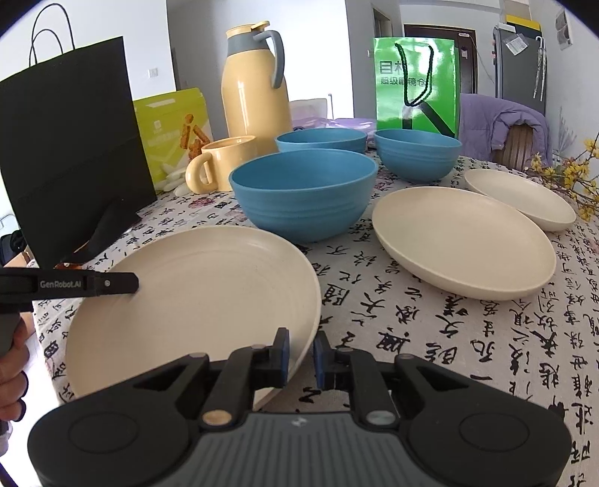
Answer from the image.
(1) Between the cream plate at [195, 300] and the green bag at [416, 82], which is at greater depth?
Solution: The green bag
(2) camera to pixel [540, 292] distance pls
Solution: 191 mm
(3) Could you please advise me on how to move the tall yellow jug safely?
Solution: Hold it firmly by its grey handle and keep it upright in case there is liquid inside.
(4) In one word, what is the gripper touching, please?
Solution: Plate
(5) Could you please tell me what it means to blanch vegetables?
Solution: Boiling briefly, then cooling in ice water
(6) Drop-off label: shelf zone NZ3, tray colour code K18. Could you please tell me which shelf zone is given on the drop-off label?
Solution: The shelf zone on the label is NZ3.
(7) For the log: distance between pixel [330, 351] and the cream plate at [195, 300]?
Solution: 138 mm
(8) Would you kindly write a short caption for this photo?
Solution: A robotic gripper works at a table set with blue bowls, cream dishes and a yellow jug.
